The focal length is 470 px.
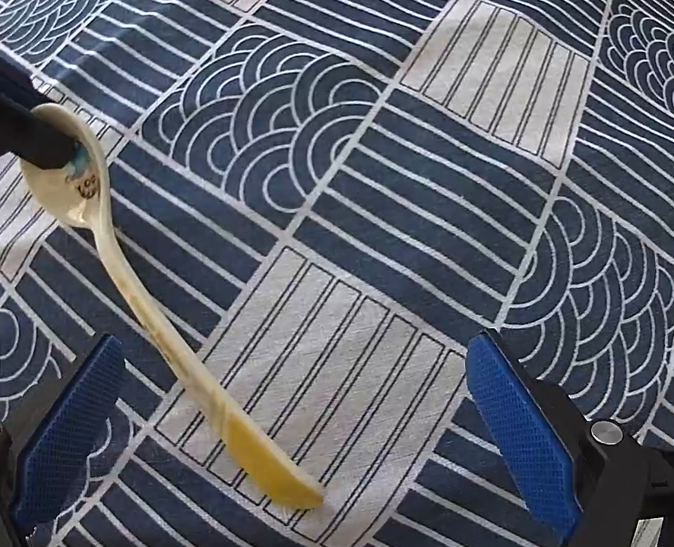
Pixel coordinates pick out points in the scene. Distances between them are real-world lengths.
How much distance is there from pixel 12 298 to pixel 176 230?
69mm

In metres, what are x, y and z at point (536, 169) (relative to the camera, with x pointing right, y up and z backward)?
(0.075, 0.037, -0.161)

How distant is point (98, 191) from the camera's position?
0.14 meters

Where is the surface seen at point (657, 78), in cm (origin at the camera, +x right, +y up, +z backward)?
(16.6, 9.0, -18.1)

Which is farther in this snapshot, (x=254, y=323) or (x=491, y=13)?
(x=491, y=13)

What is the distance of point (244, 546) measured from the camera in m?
0.12

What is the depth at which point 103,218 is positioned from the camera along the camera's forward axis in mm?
143

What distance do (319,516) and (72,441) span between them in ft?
0.25

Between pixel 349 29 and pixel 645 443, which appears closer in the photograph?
pixel 645 443

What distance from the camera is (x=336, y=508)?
5.01 inches

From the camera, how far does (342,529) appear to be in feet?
0.41

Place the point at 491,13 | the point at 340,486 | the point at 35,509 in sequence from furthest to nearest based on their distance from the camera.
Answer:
1. the point at 491,13
2. the point at 340,486
3. the point at 35,509

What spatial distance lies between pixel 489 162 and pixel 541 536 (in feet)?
0.43

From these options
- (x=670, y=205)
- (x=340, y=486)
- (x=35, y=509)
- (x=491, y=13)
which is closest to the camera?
(x=35, y=509)

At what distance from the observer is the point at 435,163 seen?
16.1cm

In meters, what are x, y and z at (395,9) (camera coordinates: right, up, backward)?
(0.029, 0.115, -0.183)

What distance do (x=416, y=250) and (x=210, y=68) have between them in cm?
10.8

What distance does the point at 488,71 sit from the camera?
17.5 cm

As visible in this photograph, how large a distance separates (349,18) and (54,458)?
0.19 meters

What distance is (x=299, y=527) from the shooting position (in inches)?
4.93

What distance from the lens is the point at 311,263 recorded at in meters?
0.15

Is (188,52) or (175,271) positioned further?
(188,52)

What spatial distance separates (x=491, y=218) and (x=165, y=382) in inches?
4.72
